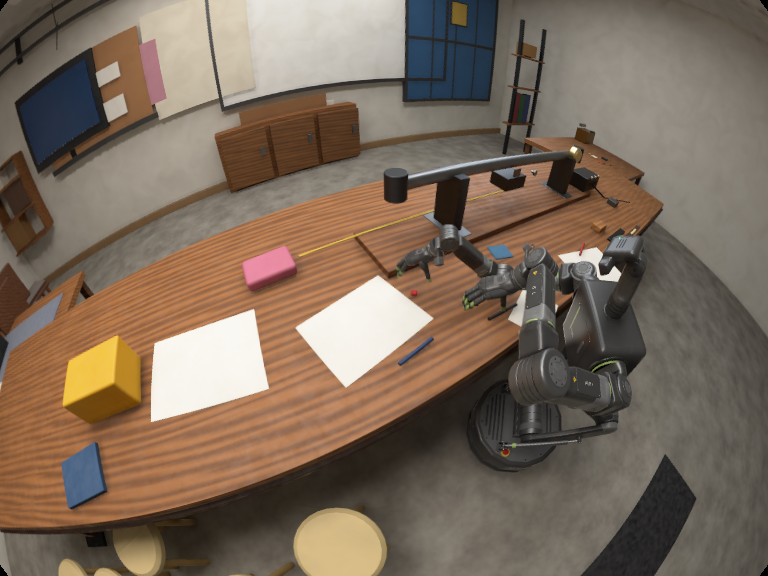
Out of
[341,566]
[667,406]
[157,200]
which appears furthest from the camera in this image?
[157,200]

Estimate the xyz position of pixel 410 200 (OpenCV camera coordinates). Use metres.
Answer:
(0.163, -0.538, 1.695)

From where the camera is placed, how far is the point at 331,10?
8.472 feet

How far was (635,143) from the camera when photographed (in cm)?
308.2

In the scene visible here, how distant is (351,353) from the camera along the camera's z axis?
0.97m

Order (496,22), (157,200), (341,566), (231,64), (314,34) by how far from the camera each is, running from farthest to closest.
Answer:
(496,22), (157,200), (314,34), (231,64), (341,566)

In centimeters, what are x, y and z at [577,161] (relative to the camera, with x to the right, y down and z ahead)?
(140.4, -91.8, 159.7)

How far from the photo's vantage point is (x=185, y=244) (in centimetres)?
277.7

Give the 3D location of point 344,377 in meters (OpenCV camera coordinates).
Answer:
(-0.130, 0.295, 0.904)

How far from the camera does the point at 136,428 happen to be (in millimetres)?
695

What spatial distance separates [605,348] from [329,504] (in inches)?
56.82

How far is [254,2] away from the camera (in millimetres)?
2043

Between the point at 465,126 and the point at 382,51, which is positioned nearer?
the point at 382,51

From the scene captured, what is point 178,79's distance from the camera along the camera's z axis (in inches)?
88.63

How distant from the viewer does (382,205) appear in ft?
5.42

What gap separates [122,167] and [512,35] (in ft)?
24.70

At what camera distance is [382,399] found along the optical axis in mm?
853

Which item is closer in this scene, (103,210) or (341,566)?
(341,566)

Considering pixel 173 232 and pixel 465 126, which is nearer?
pixel 173 232

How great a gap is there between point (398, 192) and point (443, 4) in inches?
194.39

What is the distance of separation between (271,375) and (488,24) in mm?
6509

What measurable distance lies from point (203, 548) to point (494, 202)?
107.27 inches

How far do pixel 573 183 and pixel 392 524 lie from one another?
2699mm
